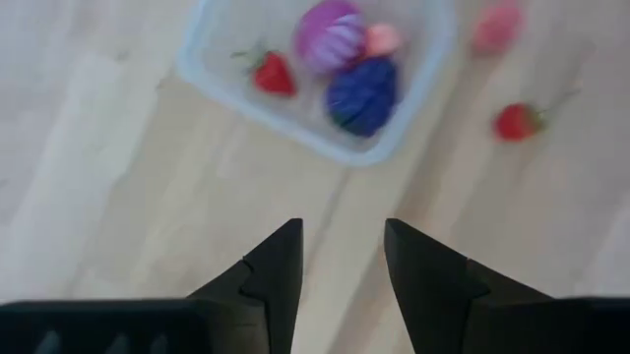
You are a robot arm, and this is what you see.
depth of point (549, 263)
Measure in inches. 9.1 in
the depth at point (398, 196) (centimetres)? 25.1 cm
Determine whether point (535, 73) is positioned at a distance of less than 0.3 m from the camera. Yes
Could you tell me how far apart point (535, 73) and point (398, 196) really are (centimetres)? 13.7 cm
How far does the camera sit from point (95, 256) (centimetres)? 29.7 cm
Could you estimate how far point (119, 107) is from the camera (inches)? 11.7 in
